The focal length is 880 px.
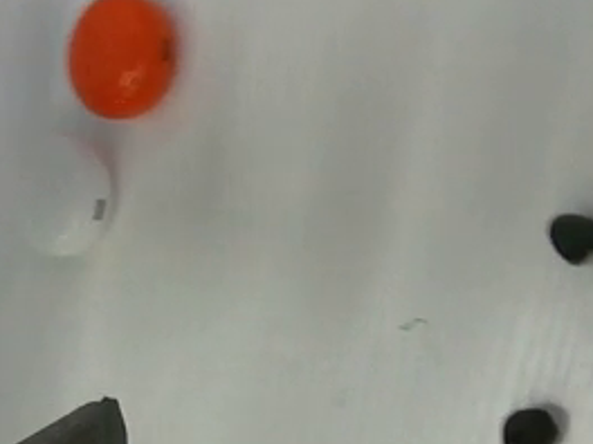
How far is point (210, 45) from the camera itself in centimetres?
34.1

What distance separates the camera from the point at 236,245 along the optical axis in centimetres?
32.5

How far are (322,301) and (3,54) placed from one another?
0.701ft

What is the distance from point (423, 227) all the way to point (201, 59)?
11.9cm

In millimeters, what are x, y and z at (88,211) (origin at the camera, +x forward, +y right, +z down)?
(357, -81, -3)

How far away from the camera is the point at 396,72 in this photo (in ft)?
0.948

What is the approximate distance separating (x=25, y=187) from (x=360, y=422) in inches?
7.01

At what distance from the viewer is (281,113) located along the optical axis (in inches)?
12.48

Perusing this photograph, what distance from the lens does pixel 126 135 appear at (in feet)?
1.200

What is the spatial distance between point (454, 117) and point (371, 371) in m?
0.086

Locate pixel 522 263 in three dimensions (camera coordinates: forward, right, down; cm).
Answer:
(25.6, 6.7, 1.2)

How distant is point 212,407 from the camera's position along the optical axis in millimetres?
326

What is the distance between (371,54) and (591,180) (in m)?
0.089

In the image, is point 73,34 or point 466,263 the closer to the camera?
point 466,263

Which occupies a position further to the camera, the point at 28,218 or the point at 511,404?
the point at 28,218

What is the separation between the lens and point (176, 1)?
0.355 metres

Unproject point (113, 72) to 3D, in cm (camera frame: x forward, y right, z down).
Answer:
(34.7, -6.8, -5.5)

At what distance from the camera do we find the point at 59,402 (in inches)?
14.98

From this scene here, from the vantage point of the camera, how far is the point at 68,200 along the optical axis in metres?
0.360

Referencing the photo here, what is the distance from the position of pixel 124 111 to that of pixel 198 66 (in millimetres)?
34
